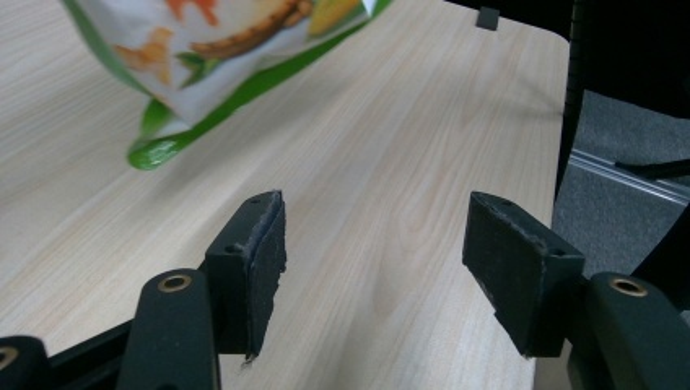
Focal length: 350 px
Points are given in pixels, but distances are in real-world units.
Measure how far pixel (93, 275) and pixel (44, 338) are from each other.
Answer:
approx 2.9 cm
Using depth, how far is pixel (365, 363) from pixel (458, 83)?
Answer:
Just about 22.6 cm.
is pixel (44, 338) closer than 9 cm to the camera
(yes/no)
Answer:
no
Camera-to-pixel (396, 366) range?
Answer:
Looks like 14.7 cm.
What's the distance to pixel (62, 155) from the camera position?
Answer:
Roughly 20.2 cm.
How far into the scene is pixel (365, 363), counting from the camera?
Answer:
The camera is 14.7 cm from pixel (365, 363).
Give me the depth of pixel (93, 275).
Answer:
16.0 cm or so.
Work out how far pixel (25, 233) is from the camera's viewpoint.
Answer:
Roughly 17.0 cm.
